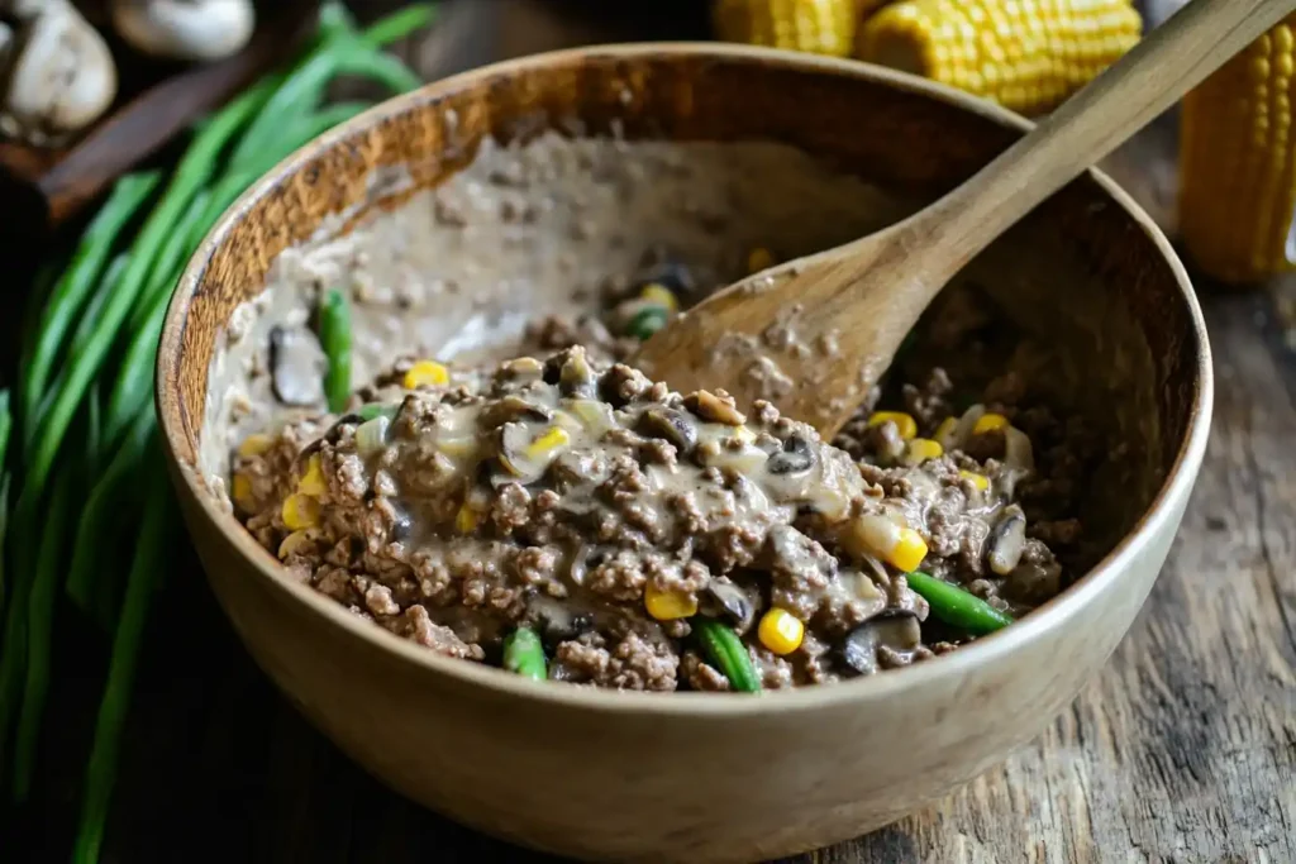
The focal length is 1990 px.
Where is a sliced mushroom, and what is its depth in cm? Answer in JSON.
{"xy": [877, 638], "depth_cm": 39.9}
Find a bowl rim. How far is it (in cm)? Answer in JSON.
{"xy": [685, 702], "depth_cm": 34.0}
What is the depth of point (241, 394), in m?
0.459
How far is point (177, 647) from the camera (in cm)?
45.8
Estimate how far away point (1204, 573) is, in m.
0.474
